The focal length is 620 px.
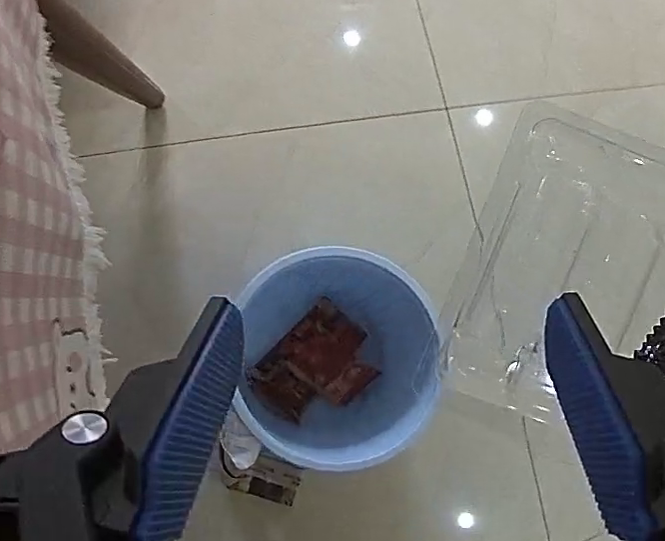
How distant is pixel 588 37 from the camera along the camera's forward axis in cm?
107.5

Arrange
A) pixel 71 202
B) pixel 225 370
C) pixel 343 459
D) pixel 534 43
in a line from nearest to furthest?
1. pixel 225 370
2. pixel 71 202
3. pixel 343 459
4. pixel 534 43

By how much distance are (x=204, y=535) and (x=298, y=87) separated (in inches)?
28.22

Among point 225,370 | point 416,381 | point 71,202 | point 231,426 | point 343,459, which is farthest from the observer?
point 231,426

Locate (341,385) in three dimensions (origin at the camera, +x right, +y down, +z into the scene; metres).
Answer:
(0.011, 0.156, 0.828)

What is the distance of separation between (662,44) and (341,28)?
69.7 centimetres

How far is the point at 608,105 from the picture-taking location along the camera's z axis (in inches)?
41.63

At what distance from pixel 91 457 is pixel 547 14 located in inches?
47.36

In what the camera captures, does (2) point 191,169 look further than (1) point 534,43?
No

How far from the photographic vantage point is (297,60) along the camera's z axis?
97.6cm

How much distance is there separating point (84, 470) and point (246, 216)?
0.860 meters

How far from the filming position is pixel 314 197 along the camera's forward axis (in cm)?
94.6

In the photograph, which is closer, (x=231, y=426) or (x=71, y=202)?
(x=71, y=202)

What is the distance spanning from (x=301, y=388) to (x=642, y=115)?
82.1 cm

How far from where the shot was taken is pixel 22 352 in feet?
0.864

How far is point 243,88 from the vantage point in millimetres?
955

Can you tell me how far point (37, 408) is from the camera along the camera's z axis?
0.886 ft

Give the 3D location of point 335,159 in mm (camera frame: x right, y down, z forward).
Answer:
(5, -174, 961)

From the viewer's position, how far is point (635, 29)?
1099 mm

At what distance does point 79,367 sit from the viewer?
35.1 cm

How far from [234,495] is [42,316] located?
0.639 meters

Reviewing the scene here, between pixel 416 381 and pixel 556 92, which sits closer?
pixel 416 381

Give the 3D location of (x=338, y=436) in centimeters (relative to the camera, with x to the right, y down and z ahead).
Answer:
(0.5, 21.3, 77.1)
